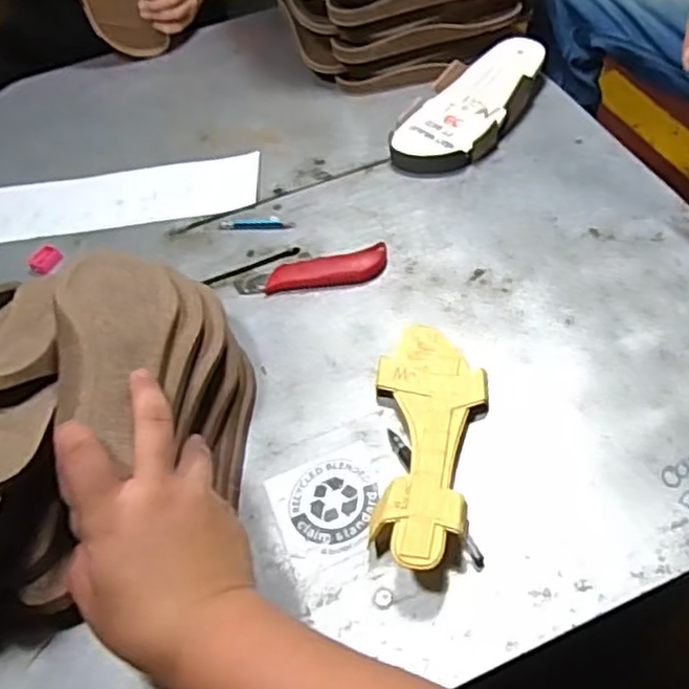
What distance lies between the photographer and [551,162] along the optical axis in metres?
0.801

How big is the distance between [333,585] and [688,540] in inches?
10.30

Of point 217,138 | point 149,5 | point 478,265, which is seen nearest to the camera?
point 478,265

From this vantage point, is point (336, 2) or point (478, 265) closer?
point (478, 265)

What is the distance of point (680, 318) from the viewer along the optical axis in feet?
2.076

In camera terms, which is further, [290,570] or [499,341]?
[499,341]

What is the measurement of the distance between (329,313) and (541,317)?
205 millimetres

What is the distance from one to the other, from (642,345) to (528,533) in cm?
21.3

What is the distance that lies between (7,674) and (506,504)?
0.378 m

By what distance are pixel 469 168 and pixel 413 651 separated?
535 millimetres

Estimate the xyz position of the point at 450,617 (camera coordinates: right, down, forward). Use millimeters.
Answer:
(76, 191, 506)

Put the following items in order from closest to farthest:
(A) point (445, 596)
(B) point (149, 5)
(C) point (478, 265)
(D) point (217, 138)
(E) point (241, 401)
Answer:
(A) point (445, 596), (E) point (241, 401), (C) point (478, 265), (D) point (217, 138), (B) point (149, 5)

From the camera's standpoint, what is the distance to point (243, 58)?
1008mm

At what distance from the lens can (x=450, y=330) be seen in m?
0.660

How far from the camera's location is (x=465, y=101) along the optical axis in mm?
851

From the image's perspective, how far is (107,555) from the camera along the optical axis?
1.428ft

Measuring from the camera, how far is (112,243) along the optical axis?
0.835 metres

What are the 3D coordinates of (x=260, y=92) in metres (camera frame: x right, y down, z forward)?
(-0.110, -0.333, 0.945)

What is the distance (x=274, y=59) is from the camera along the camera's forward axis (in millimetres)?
1002

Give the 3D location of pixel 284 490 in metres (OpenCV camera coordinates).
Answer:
(-0.047, 0.117, 0.592)

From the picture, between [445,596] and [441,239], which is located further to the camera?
[441,239]

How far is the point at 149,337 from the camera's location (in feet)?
1.823

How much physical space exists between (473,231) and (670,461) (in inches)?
12.51
